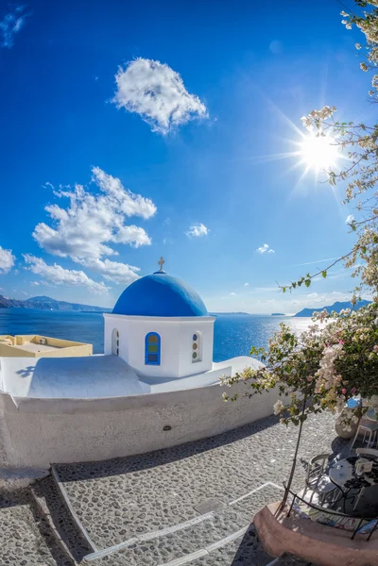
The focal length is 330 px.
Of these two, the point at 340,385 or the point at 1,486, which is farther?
the point at 1,486

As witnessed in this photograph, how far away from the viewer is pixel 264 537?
3.37 metres

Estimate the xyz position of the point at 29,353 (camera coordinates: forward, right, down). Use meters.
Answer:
(17.77, -8.49, 3.75)

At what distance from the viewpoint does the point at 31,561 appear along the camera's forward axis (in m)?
3.18

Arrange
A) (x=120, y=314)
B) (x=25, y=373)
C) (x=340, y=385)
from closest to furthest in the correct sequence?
1. (x=340, y=385)
2. (x=25, y=373)
3. (x=120, y=314)

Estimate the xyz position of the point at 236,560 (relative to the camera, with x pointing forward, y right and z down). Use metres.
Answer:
(3.21, 0.46, 2.68)

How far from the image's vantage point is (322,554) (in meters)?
2.92

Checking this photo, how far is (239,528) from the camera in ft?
12.1

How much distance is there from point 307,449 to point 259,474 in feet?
4.51

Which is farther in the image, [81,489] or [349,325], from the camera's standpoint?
[81,489]

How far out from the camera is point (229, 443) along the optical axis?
6.04 metres

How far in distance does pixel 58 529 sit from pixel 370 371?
3.69 metres

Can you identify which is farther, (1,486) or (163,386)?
(163,386)

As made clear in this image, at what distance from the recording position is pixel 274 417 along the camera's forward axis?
7332 mm

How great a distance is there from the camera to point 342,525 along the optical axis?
10.1 ft

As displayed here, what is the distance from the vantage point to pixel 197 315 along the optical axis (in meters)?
10.7

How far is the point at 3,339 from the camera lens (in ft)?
75.6

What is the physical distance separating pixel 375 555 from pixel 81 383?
7191 mm

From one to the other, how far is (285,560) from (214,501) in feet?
4.38

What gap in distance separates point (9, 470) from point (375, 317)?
502 centimetres

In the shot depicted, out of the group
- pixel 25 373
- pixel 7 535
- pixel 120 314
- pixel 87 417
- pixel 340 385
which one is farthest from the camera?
pixel 120 314

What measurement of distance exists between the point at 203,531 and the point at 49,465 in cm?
245

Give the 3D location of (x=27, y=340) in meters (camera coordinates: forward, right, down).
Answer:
(24.23, -11.72, 4.16)
